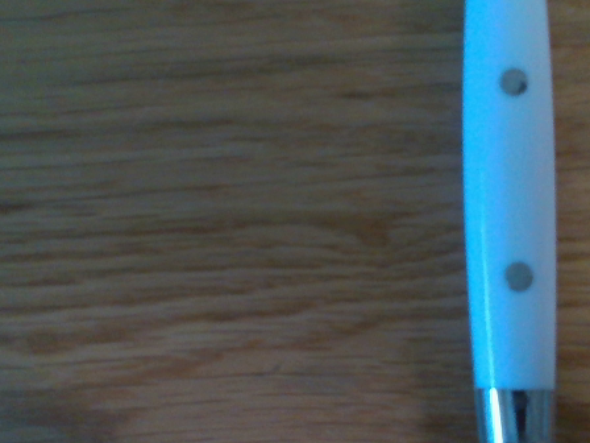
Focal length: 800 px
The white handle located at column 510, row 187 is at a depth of 14 centimeters.
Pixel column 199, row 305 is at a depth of 15 centimeters.
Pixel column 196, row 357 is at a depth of 15 centimeters.
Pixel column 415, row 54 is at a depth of 16 centimeters.
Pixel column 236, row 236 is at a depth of 15 centimeters.
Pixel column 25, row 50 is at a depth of 16 centimeters.
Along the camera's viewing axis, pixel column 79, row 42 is 16 centimeters out.
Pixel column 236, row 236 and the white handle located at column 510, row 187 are 5 centimeters apart.
